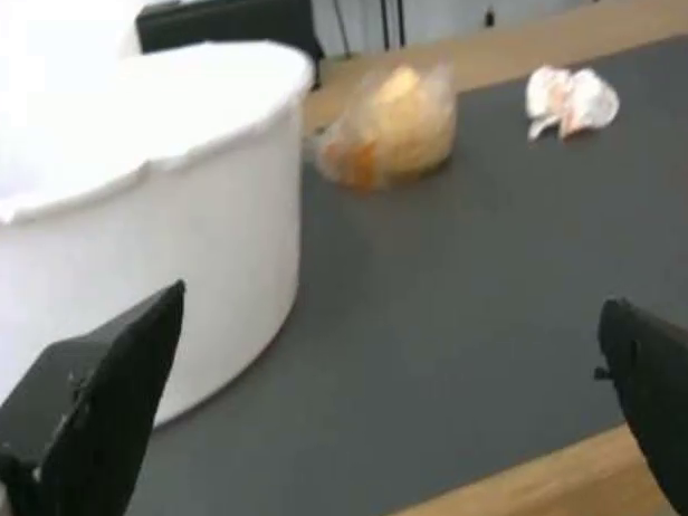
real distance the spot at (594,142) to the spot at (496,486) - 28.8 cm
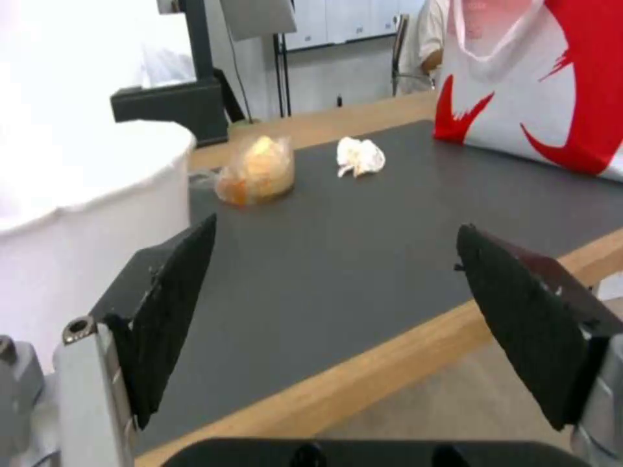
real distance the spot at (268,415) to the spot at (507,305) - 13.6 cm
